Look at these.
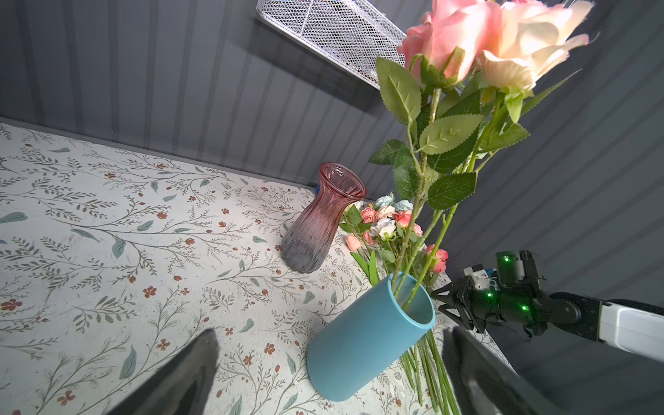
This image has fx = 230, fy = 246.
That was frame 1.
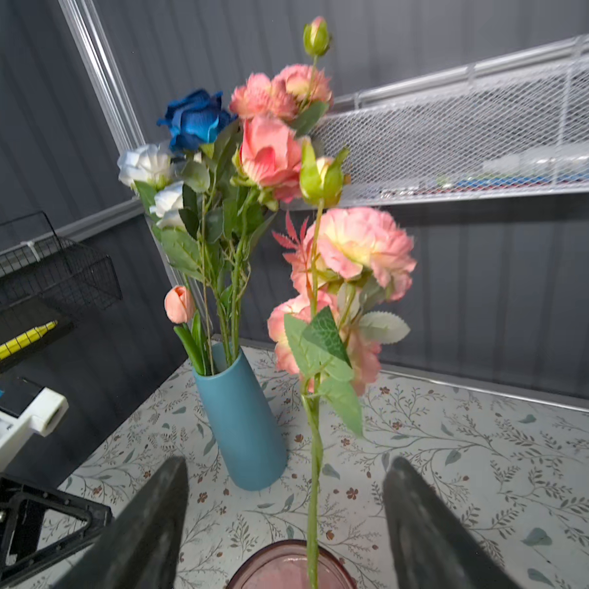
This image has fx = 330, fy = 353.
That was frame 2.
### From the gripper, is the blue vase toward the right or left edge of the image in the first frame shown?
right

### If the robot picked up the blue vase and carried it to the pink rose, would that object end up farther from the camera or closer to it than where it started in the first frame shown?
closer

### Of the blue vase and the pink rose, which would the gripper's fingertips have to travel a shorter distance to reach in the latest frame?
pink rose

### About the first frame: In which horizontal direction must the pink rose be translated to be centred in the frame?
left

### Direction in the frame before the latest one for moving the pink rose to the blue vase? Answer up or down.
down

